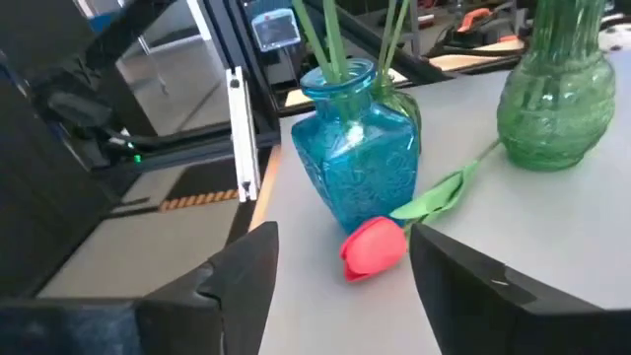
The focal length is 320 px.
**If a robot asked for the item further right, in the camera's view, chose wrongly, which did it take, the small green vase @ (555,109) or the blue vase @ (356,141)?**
The blue vase.

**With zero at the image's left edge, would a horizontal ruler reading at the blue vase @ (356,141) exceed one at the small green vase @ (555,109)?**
No.

